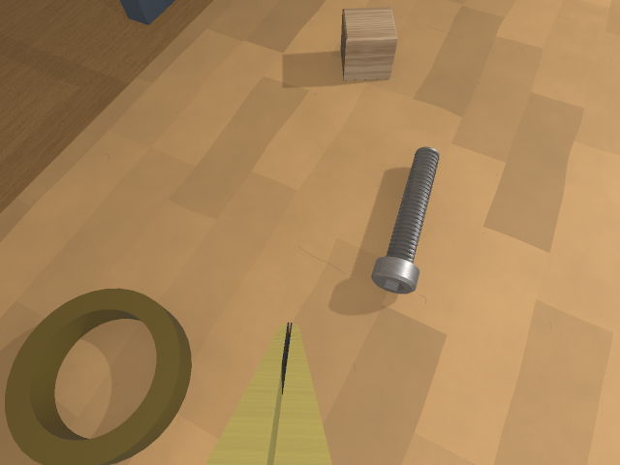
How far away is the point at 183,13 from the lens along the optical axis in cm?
192.3

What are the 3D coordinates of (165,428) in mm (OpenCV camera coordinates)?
(-90, 122, 238)

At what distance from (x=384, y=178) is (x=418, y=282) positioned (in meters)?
0.094

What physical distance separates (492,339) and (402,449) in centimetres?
9.4

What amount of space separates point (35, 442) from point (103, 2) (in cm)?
238.5

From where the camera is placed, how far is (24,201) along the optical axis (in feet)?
1.057

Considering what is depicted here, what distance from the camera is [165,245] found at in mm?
299

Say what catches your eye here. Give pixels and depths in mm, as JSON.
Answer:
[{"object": "cube", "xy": [367, 43], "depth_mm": 339}, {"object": "bolt", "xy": [408, 227], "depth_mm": 273}]

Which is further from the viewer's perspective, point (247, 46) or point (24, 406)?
point (247, 46)

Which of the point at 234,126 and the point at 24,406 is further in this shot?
the point at 234,126

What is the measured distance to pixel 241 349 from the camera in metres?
0.261

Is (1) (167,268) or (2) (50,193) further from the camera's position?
(2) (50,193)

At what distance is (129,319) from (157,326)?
0.041 metres

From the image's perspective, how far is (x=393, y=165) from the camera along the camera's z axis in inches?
12.91

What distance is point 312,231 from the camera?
0.987 feet

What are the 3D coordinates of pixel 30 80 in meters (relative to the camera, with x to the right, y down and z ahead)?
(-1.261, -0.684, 1.726)

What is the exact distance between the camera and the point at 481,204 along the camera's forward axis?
0.307 metres

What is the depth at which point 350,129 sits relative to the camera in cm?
34.8
